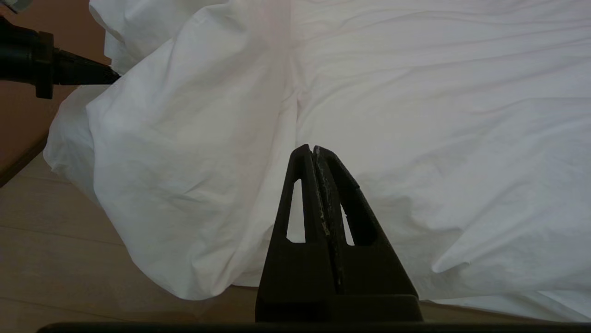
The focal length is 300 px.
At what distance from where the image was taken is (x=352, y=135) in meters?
0.325

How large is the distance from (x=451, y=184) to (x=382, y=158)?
77 millimetres

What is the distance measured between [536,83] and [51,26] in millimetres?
1505

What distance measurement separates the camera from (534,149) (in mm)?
317

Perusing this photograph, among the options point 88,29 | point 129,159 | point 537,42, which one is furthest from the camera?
point 88,29

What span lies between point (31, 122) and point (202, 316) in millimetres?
976

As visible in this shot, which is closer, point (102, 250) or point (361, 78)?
point (361, 78)

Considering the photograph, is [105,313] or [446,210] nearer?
[446,210]

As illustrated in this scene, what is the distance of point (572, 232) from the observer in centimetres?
28.5

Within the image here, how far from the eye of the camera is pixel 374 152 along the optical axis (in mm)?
315

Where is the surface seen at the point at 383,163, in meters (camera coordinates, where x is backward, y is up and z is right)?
(-0.311, 0.004, 0.092)

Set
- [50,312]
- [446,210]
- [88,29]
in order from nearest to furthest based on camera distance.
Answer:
1. [446,210]
2. [50,312]
3. [88,29]

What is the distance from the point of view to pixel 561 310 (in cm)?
36.9

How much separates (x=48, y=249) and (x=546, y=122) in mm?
1175

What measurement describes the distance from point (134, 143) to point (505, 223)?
348mm

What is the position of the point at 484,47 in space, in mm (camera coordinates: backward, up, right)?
(-427, 171, 273)

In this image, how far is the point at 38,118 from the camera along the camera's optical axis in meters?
1.121

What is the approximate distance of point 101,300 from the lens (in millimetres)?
773

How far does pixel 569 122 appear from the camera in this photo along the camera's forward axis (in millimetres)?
327

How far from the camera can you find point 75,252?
0.860 metres

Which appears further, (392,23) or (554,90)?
(392,23)

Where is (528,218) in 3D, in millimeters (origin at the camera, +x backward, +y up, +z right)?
(-298, -52, 235)

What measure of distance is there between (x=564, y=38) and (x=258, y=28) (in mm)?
487
